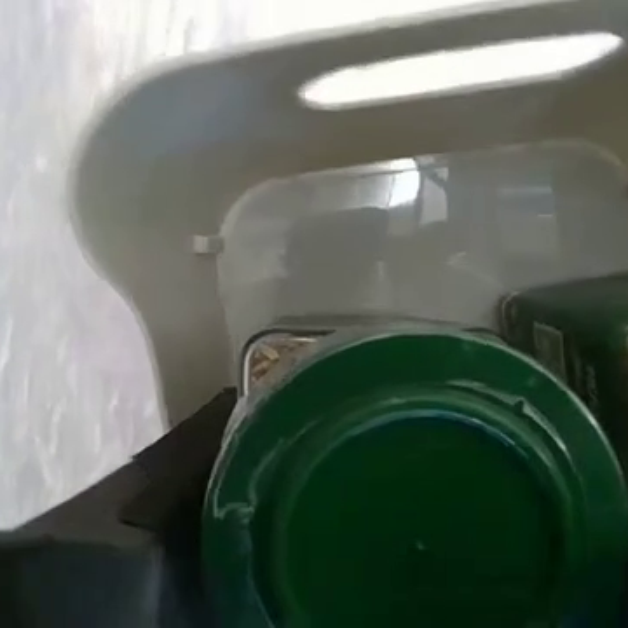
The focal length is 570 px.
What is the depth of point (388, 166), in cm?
16.8
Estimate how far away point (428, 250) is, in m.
0.17
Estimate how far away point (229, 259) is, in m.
0.17
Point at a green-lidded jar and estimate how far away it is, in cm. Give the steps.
Position in the image: (417, 489)
Endpoints: (211, 476), (621, 476)
Apparent span = 621 - 211 = 410 px
True span: about 4.5 cm
Depth = focal length * true span / apparent span = 570 * 4.5 / 410 = 6.3 cm
